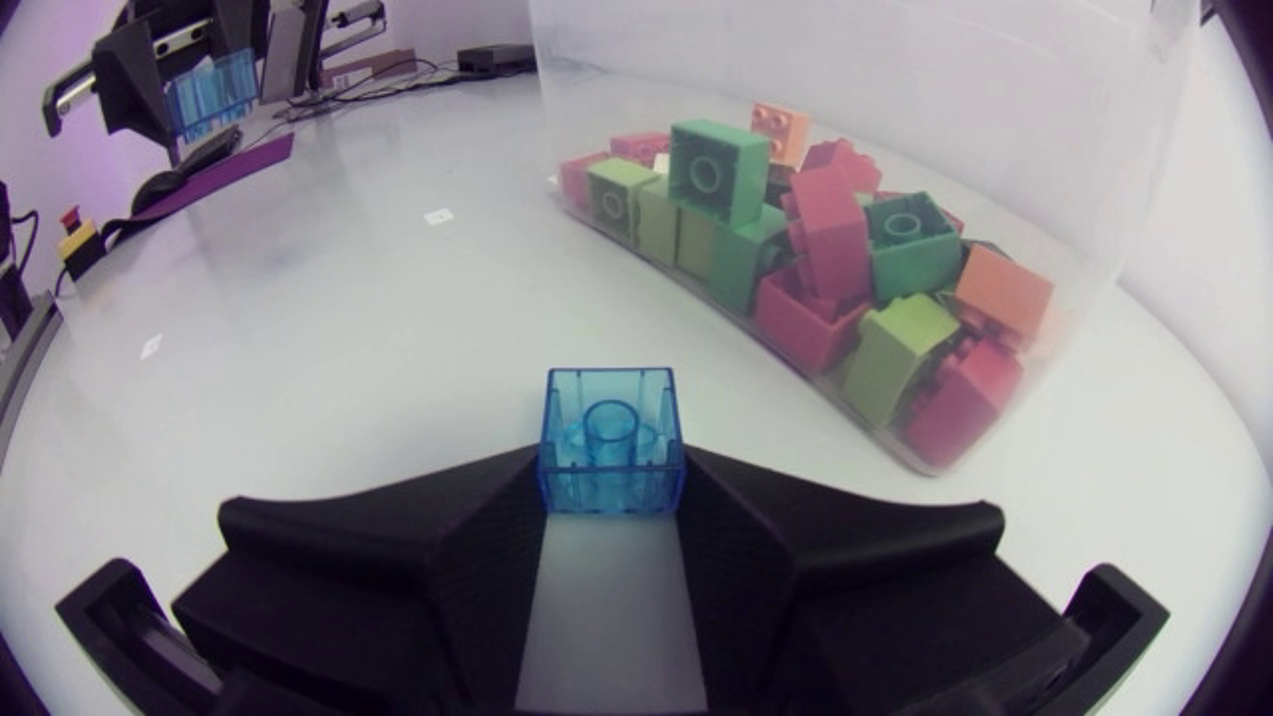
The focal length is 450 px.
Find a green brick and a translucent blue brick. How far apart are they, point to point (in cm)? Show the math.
Green brick: pixel (904, 329), depth ≈ 10.0 cm
Translucent blue brick: pixel (611, 450), depth ≈ 10.5 cm
Difference in the image plane ≈ 8.0 cm
Depth difference = 10.5 − 10.0 = 0.5 cm
Straight-line distance = √(difference in the image plane² + depth difference²) = √(8.0² + 0.5²) = 8.0 cm
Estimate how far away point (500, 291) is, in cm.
18.3
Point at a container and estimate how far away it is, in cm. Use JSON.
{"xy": [868, 162], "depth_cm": 8.9}
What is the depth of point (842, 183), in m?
0.099
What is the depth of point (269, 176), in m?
0.370
